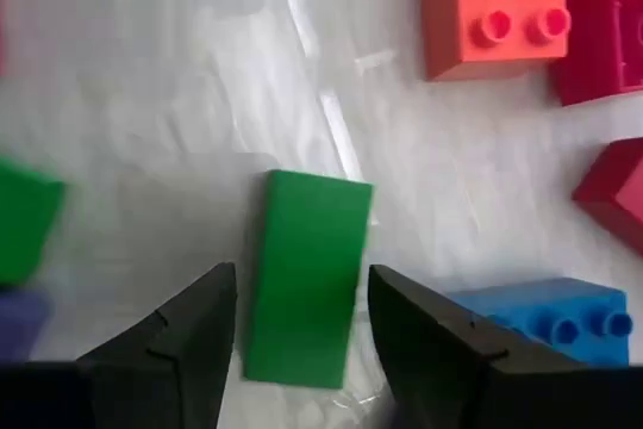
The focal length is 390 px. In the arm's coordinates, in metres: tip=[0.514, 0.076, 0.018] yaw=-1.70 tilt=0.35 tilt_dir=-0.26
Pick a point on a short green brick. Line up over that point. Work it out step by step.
Short green brick: at (305, 274)
Spot straight below the gripper: (301, 276)
Error right in the picture ≈ 0.001 m
Error up in the picture ≈ 0.000 m
Picture right, in the arm's axes = (cos(yaw), sin(yaw)) = (cos(-1.70), sin(-1.70)) = (-0.129, -0.992)
Picture up, in the arm's axes = (-sin(yaw), cos(yaw)) = (0.992, -0.129)
Move = error right × picture right + error up × picture up = 0.001 × (-0.129, -0.992) + 0.000 × (0.992, -0.129) = (0.000, -0.001) m
New position = tip + move = (0.514, 0.076) + (0.000, -0.001) = (0.514, 0.075) m
Distance to move = √(0.000² + (-0.001)²) = 0.001 m
Lined up before moving (within 0.02 m)? 0.001 < 0.02, so yes
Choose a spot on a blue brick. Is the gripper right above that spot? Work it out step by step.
Blue brick: at (535, 316)
Spot straight below the gripper: (301, 276)
Error right in the picture ≈ 0.071 m
Error up in the picture ≈ -0.013 m
Picture right, in the arm's axes = (cos(yaw), sin(yaw)) = (cos(-1.70), sin(-1.70)) = (-0.129, -0.992)
Picture up, in the arm's axes = (-sin(yaw), cos(yaw)) = (0.992, -0.129)
Move = error right × picture right + error up × picture up = 0.071 × (-0.129, -0.992) + (-0.013) × (0.992, -0.129) = (-0.022, -0.069) m
New position = tip + move = (0.514, 0.076) + (-0.022, -0.069) = (0.492, 0.007) m
Distance to move = √((-0.022)² + (-0.069)²) = 0.072 m
Lined up (within 0.02 m)? 0.072 ≥ 0.02, so no
